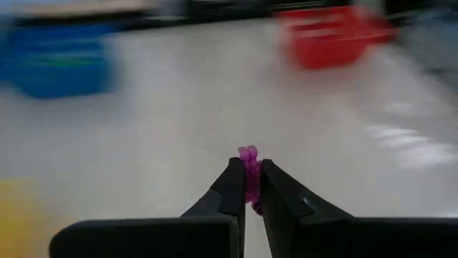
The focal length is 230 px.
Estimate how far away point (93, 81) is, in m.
0.36
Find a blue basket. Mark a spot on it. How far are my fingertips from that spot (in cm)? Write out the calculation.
Where the fingertips would meet: pixel (252, 171), depth ≈ 11.0 cm
Blue basket: pixel (59, 68), depth ≈ 33.5 cm
Forward = object depth − fingertip depth = 33.5 − 11.0 = 22.5 cm
Right of the fingertips ≈ -26.1 cm
Down from the fingertips ≈ -11.0 cm
Straight-line distance = √(forward² + right² + down²) = √(22.5² + (-26.1)² + (-11.0)²) = 36.2 cm
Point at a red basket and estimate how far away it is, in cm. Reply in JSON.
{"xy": [331, 34], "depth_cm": 37.9}
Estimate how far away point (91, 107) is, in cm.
35.6
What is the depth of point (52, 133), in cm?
32.3
